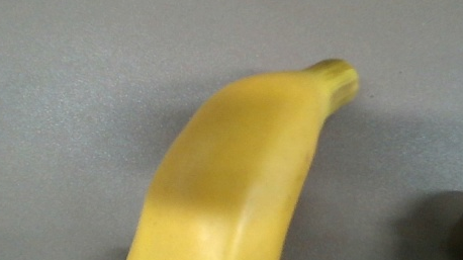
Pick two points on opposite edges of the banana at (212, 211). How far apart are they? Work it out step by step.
Real span ≈ 4.3 cm
Edges: (150, 187), (284, 239)
Span in the image = √((284 - 150)² + (239 - 187)²) = 144 px
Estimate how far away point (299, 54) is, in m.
0.18
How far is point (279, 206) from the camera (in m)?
0.11
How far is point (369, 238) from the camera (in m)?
0.18
